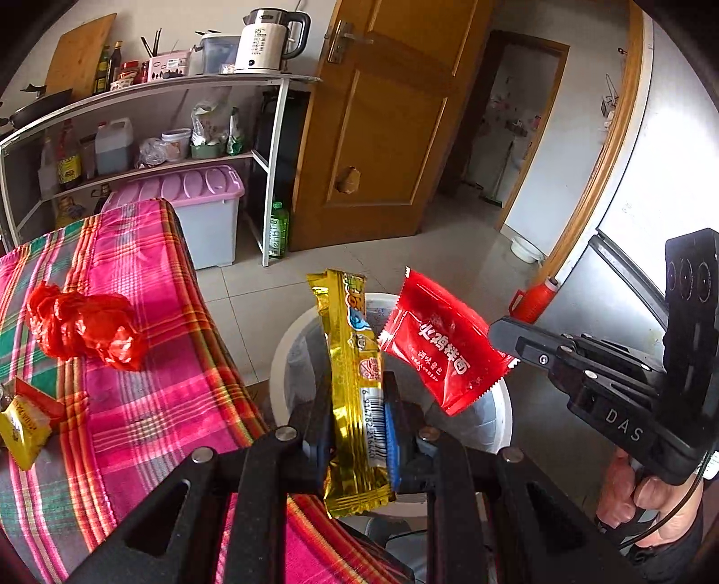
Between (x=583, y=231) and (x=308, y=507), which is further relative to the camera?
(x=583, y=231)

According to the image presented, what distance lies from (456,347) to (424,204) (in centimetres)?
141.5

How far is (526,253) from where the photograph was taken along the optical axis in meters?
1.816

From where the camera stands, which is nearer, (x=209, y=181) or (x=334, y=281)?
(x=334, y=281)

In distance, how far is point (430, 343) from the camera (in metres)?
0.183

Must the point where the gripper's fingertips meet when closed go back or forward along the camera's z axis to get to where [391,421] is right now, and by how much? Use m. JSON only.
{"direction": "back", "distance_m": 0.045}

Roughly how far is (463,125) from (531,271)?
1525mm

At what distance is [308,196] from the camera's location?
1017 mm

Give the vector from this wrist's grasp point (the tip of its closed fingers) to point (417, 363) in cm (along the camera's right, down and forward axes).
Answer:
(4.4, 0.4, 6.0)

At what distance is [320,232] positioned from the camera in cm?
117.8

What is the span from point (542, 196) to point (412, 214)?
4.274ft

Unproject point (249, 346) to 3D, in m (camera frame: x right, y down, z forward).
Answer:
(-0.319, 0.112, 0.789)

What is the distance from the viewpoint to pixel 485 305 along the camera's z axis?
49.21 inches

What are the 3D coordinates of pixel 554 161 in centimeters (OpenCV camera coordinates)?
(156.7, -116.4, 151.3)

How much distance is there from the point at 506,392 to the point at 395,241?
130.1cm

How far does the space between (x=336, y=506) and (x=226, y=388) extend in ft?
0.362

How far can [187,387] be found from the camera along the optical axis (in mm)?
148

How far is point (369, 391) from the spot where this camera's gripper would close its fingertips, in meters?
0.033

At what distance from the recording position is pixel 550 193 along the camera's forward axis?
165.2cm

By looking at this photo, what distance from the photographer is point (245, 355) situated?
2.508ft

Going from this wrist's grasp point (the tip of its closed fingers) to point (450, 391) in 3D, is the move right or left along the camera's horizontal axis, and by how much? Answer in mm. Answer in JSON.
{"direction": "right", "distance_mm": 64}

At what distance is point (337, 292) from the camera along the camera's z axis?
131 millimetres

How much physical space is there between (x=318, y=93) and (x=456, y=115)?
75.3cm

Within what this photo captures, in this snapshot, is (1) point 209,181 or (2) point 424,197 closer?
(1) point 209,181

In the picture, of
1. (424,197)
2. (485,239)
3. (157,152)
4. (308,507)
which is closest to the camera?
(308,507)

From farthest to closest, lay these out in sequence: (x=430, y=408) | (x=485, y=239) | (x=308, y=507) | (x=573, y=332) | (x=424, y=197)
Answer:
(x=485, y=239) → (x=424, y=197) → (x=573, y=332) → (x=430, y=408) → (x=308, y=507)

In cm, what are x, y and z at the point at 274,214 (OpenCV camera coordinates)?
(-30.3, -35.7, 96.9)
